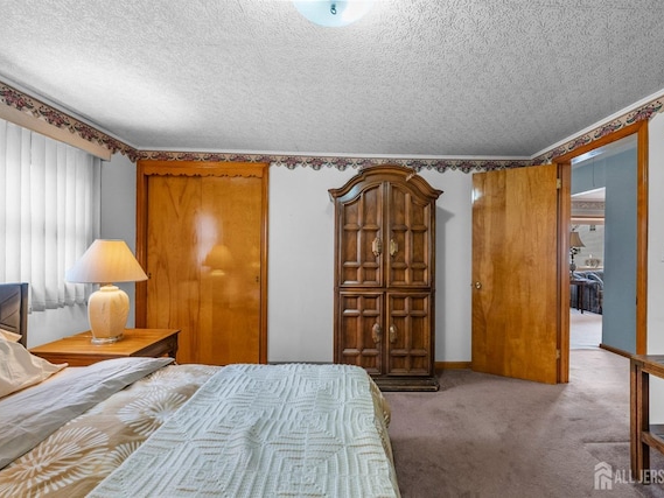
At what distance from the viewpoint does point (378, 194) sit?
9.95ft

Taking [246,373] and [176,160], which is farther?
[176,160]

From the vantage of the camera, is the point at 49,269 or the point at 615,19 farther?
the point at 49,269

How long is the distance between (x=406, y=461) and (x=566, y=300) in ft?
7.36

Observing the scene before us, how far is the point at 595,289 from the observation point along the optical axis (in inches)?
260

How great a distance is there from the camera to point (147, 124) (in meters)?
2.84

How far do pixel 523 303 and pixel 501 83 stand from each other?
213cm

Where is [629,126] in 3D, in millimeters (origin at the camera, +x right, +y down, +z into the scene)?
(2170, -892, 2271)

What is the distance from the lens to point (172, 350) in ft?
8.65

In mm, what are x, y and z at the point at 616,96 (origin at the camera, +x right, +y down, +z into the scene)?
(1938, -1038, 2122)

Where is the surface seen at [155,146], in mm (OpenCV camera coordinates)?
(-1826, -1072, 3454)

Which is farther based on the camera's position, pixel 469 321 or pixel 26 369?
pixel 469 321

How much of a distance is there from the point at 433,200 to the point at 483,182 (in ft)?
2.48

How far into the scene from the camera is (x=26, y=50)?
70.7 inches

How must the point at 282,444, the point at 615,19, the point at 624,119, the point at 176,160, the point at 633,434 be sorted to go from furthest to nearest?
the point at 176,160, the point at 624,119, the point at 633,434, the point at 615,19, the point at 282,444

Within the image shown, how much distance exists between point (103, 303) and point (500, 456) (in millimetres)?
2770

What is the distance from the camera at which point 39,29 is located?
5.31ft

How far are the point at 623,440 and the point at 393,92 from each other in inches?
111

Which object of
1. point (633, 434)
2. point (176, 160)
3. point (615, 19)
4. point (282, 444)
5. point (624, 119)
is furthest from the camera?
point (176, 160)

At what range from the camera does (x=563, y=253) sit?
3.01 metres

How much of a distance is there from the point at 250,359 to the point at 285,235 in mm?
1388

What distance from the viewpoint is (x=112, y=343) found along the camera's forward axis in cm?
227

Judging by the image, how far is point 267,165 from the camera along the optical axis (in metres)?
3.52
